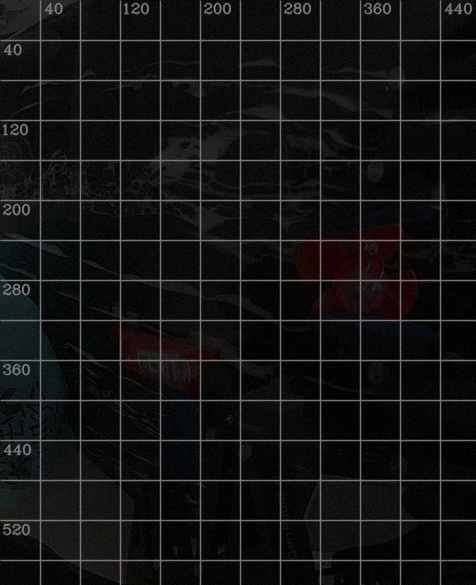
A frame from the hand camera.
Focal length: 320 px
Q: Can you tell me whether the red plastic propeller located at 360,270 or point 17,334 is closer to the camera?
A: the red plastic propeller located at 360,270
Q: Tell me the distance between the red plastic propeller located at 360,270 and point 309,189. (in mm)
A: 47 millimeters
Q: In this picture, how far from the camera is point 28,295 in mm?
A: 228 millimeters
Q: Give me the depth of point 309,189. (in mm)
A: 132 millimeters
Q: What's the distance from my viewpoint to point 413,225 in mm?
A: 121 millimeters
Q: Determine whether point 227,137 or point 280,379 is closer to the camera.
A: point 227,137
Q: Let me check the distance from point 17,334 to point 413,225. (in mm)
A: 265 millimeters
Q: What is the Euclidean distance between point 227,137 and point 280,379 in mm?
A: 131 millimeters
